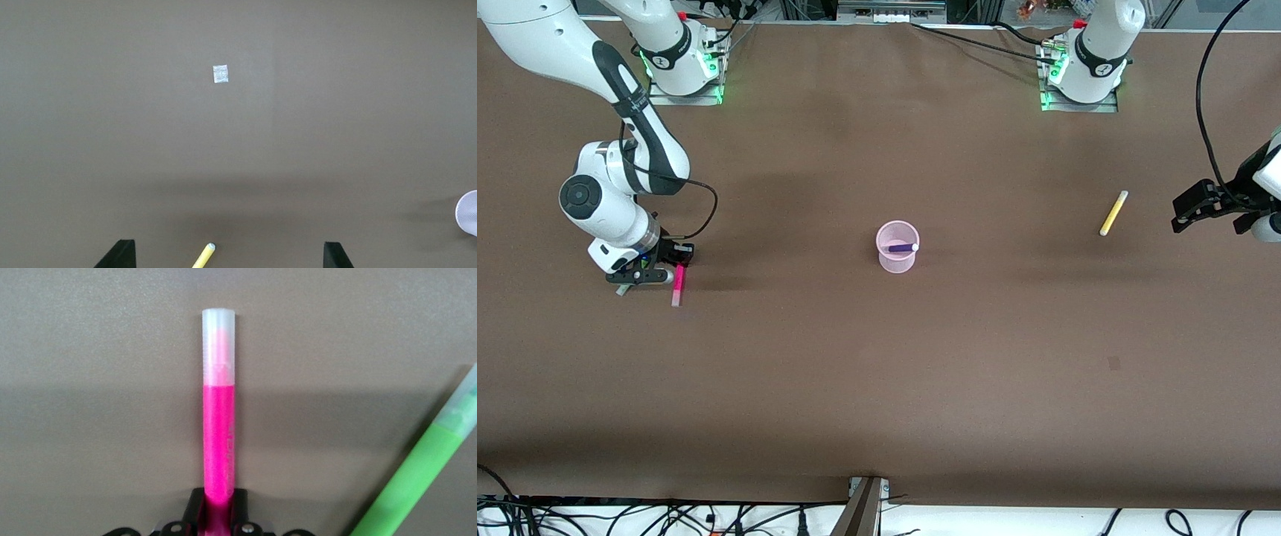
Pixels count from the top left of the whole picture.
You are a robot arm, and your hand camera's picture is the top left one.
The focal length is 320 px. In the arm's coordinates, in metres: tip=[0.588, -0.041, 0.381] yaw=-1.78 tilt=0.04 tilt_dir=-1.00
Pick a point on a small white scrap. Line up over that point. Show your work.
Small white scrap: at (221, 75)
Spot straight below the gripper: (238, 150)
Offset right in the image ≈ -0.027 m
Offset up in the image ≈ 0.129 m
Image right, in the arm's axes = (cos(yaw), sin(yaw)) = (cos(-1.78), sin(-1.78)) = (-0.208, -0.978)
Image up, in the arm's axes = (-sin(yaw), cos(yaw)) = (0.978, -0.208)
Move = offset right * image right + offset up * image up = -0.027 * (-0.208, -0.978) + 0.129 * (0.978, -0.208) = (0.132, 0.000) m
Goal = tip + move = (0.588, -0.041) + (0.132, 0.000) = (0.720, -0.041) m
Length of the move = sqrt(0.132^2 + 0.000^2) = 0.132 m
Lined up before the move (within 0.02 m)? 0.132 >= 0.02, so no
